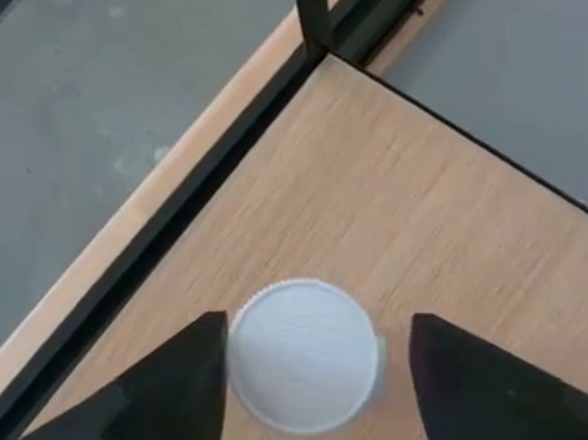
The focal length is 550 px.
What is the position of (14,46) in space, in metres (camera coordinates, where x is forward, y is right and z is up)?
(1.093, -0.565, 0.350)

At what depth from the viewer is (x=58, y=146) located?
1.026m

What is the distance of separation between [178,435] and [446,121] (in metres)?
0.159

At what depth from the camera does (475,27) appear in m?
0.210

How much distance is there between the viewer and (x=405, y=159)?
0.491 feet

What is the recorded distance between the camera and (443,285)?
5.59 inches

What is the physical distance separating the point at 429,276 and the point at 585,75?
113mm

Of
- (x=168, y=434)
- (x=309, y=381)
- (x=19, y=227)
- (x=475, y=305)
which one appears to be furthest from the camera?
(x=19, y=227)

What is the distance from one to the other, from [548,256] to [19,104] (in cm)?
112.1

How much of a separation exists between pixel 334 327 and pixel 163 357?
29mm

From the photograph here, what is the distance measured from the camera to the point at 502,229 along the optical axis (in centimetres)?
14.4

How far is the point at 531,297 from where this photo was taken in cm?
14.0

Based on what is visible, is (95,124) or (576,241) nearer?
(576,241)

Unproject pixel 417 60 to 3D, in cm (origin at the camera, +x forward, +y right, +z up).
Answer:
(20.8, 4.6, 5.9)

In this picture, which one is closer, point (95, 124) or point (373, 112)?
point (373, 112)

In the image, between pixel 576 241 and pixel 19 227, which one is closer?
pixel 576 241

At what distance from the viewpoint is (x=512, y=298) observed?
0.140 meters

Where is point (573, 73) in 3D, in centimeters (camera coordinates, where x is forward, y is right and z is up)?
(20.3, 10.0, 5.3)

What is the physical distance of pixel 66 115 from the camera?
3.408ft

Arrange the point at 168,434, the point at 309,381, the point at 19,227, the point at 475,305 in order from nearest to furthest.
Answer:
the point at 168,434 < the point at 309,381 < the point at 475,305 < the point at 19,227

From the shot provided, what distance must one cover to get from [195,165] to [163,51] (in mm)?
957

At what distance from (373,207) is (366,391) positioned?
0.067 metres

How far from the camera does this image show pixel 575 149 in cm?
19.6
